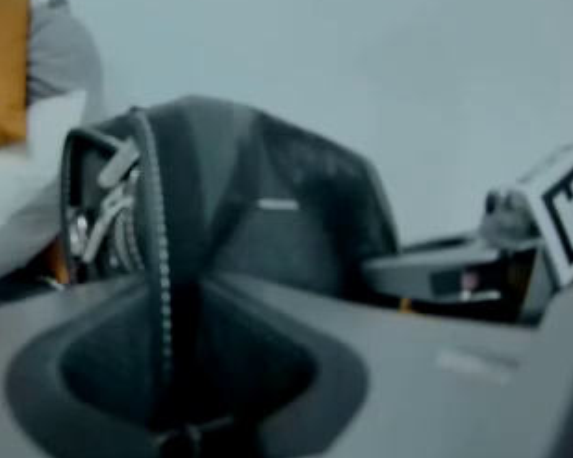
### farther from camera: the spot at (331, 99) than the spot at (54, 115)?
Yes

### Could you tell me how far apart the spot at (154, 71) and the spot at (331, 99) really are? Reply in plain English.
Straight line: 463mm.

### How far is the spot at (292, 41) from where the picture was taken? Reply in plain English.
Roughly 594mm.

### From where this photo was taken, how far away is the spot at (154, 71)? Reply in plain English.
About 590mm.

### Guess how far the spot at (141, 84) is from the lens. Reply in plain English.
I'd say 600mm.

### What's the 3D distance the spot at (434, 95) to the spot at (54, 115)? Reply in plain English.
849mm or so.

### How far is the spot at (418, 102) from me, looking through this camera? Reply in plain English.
It's 671mm away.

